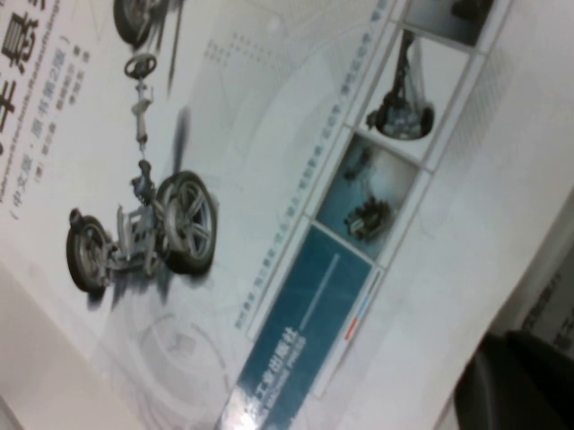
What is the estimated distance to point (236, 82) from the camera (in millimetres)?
267
